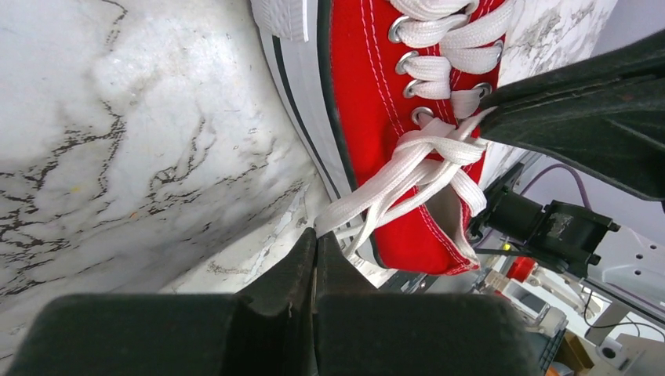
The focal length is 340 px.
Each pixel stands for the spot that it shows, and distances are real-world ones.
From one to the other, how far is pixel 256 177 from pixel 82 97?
0.213 feet

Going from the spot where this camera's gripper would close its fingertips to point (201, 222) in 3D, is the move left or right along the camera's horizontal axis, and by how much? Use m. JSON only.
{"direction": "left", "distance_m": 0.043}

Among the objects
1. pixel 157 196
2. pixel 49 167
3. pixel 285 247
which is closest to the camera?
pixel 49 167

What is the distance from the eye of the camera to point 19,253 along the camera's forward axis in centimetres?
8.7

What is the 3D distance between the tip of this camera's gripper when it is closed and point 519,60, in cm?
27.7

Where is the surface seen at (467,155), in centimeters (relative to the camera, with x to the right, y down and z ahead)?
(5.1, -1.4, 13.0)

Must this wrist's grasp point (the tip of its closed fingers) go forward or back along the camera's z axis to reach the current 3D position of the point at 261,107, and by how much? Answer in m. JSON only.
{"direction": "back", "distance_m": 0.027}

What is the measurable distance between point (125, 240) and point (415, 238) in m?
0.138

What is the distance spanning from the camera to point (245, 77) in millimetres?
111

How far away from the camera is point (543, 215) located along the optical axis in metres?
0.465

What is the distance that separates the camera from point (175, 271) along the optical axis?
129mm

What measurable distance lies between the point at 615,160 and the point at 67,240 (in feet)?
0.615

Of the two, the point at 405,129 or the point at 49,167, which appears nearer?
the point at 49,167

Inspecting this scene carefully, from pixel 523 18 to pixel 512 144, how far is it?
0.204 meters

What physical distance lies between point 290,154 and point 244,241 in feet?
0.143

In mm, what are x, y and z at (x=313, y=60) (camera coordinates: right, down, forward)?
(-6, -38, 97)

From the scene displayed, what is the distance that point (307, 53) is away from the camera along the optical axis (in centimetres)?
9.6

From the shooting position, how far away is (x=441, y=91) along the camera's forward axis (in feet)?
0.425

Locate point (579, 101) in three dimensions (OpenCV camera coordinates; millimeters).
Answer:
(76, -28, 105)

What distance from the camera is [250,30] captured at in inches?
4.14

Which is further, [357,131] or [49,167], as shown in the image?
[357,131]

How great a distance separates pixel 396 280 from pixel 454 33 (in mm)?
285

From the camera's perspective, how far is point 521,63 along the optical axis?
1.051 ft

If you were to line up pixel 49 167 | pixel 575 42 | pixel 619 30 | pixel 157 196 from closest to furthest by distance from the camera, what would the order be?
pixel 49 167 → pixel 157 196 → pixel 575 42 → pixel 619 30

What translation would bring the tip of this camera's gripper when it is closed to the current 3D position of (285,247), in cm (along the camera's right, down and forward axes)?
(-1.9, 1.0, 2.7)

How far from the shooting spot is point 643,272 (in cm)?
37.8

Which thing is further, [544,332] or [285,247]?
[544,332]
